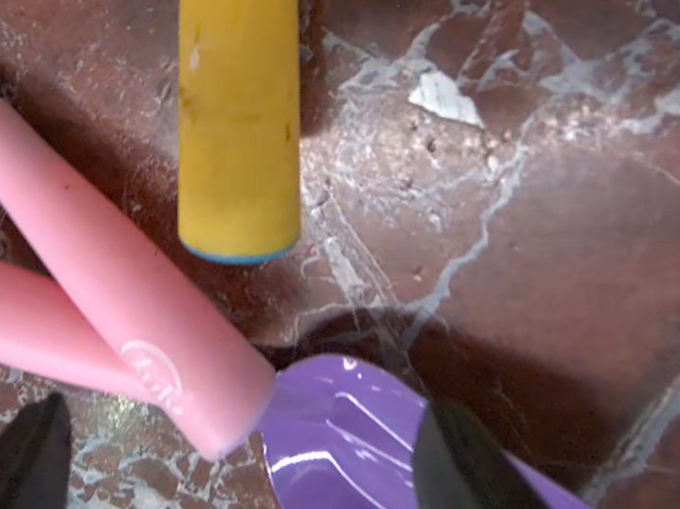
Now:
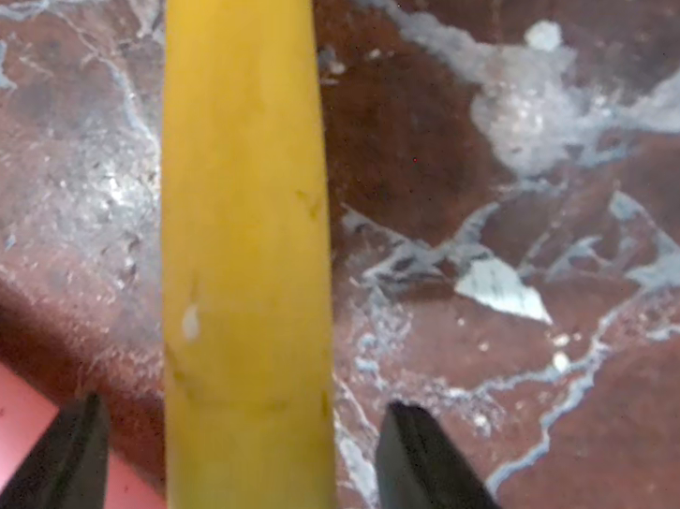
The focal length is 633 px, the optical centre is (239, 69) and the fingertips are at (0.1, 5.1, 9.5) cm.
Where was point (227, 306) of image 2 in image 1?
[218, 43]
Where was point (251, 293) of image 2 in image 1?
[235, 34]
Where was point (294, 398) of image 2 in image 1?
[264, 114]
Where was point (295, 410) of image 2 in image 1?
[265, 123]
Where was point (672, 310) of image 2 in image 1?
[576, 114]
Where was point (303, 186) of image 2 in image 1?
out of view
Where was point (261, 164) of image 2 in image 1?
out of view
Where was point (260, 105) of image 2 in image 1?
out of view
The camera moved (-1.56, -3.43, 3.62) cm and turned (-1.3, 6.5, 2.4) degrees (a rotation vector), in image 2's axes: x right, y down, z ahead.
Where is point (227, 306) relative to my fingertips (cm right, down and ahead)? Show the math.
Same point in image 1: (218, 43)
Lens distortion: small
With the camera's turn undone = (218, 43) rotated by (1.3, -6.5, -2.4) degrees = (144, 31)
Shift in y = 31 - 306 = -275 px
Pixels from centre = 31 - 69 = -38 px
Depth = (focal length * move down - pixels from centre * move ahead) / shift = (633 * (-3.43) - (-38) * 3.62) / (-275) = (-2171.19 - (-137.56)) / (-275) = -2033.63 / (-275) = 7.4 cm
Right of the camera ≈ -0.1 cm
Down from the camera ≈ 2.6 cm
From the fingertips = (right, down, depth) - fingertips = (-0.1, 2.6, 7.4) - (0.1, 5.1, 9.5) = (-0.2, -2.5, -2.1) cm
Between the fingers? no
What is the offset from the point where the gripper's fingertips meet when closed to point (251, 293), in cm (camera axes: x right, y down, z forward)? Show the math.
Same point in image 1: (235, 34)
Lens distortion: small
With the camera's turn undone = (235, 34) rotated by (1.3, -6.5, -2.4) degrees = (161, 21)
Shift in y = 21 - 293 = -272 px
Pixels from centre = 21 - 69 = -48 px
Depth = (focal length * move down - pixels from centre * move ahead) / shift = (633 * (-3.43) - (-48) * 3.62) / (-272) = (-2171.19 - (-173.76)) / (-272) = -1997.43 / (-272) = 7.3 cm
Right of the camera ≈ 0.1 cm
Down from the camera ≈ 2.4 cm
From the fingertips = (right, down, depth) - fingertips = (0.1, 2.4, 7.3) - (0.1, 5.1, 9.5) = (0.0, -2.7, -2.2) cm
Between the fingers? no
